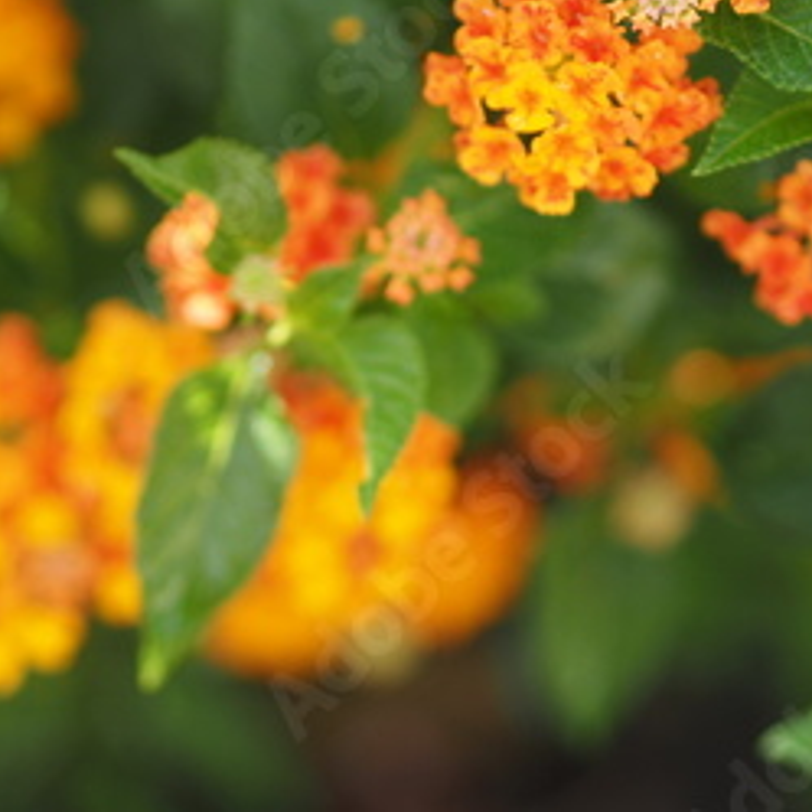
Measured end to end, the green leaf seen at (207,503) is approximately 1.6 in.
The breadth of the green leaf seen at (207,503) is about 0.6 in.
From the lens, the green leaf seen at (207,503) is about 13.3 in away.
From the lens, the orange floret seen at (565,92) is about 11.5 in away.
